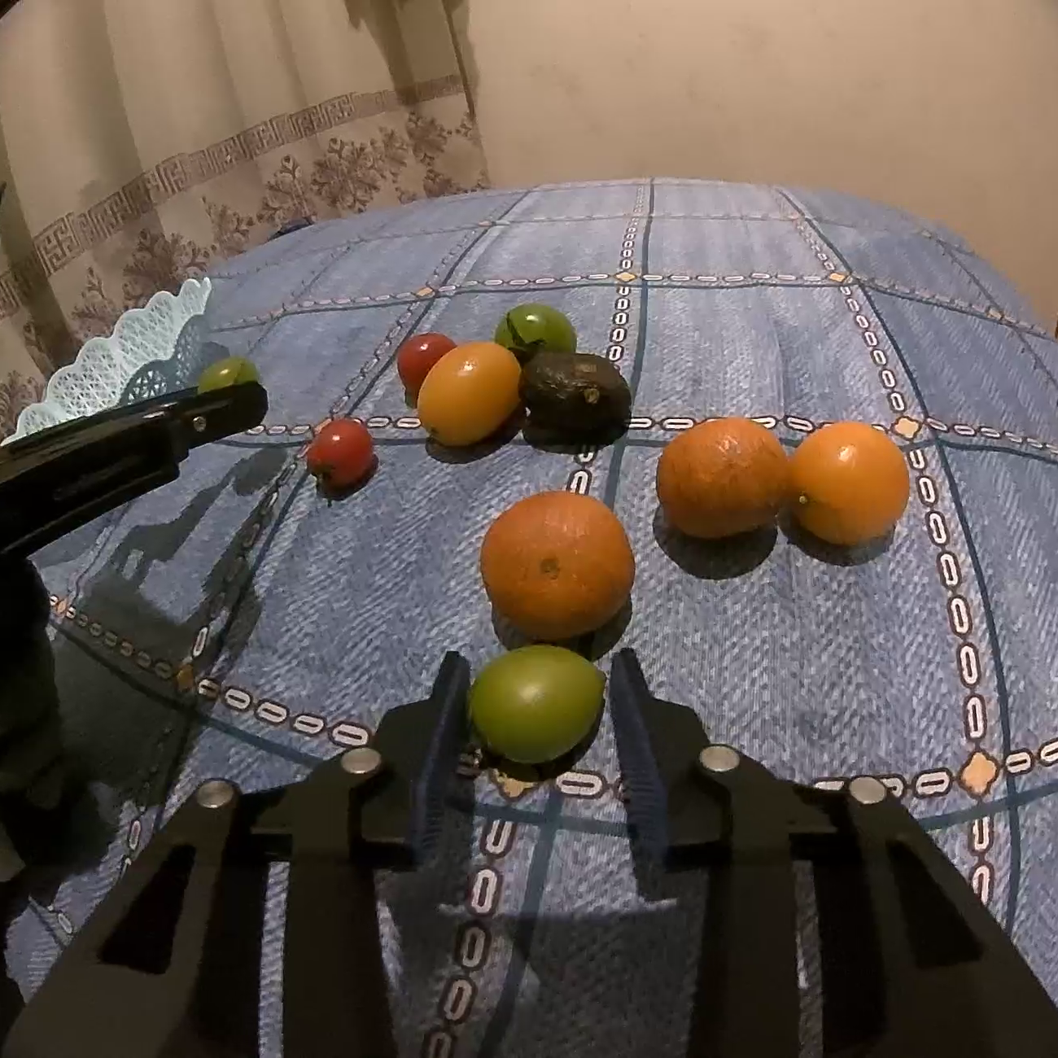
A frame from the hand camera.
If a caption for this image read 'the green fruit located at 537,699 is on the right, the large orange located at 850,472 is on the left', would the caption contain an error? yes
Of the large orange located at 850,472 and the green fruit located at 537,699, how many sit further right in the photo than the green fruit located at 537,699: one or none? one
